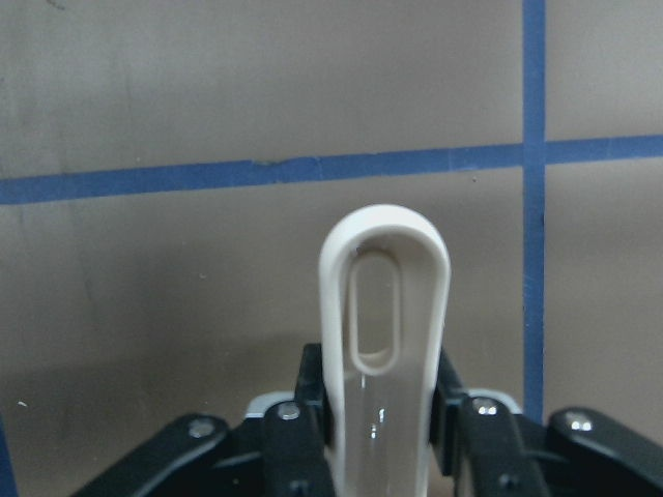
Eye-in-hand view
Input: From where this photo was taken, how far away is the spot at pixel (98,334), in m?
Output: around 0.198 m
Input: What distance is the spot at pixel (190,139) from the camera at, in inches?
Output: around 7.4 in
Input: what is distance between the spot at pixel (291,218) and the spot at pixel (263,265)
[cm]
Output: around 2.3 cm
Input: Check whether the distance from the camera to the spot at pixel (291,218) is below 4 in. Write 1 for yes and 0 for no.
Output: 0
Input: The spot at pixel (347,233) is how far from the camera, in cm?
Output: around 11.8 cm
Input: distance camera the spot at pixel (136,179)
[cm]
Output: around 18.9 cm
